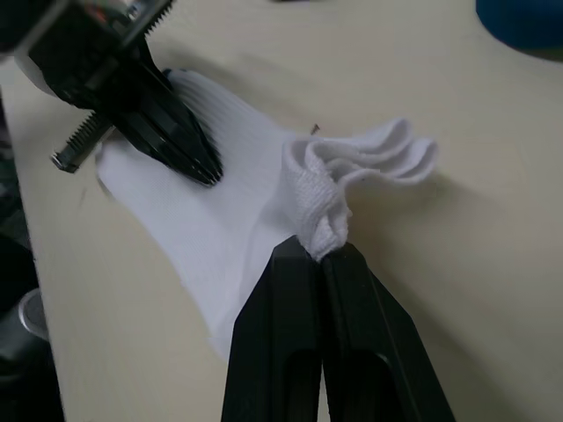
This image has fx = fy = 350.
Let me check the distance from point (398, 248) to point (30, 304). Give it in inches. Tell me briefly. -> 13.7 inches
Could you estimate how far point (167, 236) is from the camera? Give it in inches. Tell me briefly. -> 6.4 inches, roughly.
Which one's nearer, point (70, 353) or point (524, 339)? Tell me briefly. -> Point (524, 339).
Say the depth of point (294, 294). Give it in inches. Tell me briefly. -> Approximately 2.6 inches.
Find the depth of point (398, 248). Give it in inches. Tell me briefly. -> 4.7 inches or so.
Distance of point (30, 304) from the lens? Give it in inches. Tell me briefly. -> Maybe 12.5 inches.
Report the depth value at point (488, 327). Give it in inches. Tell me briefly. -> Close to 4.0 inches.
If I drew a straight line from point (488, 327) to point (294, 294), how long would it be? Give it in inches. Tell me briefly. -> My estimate is 2.8 inches.
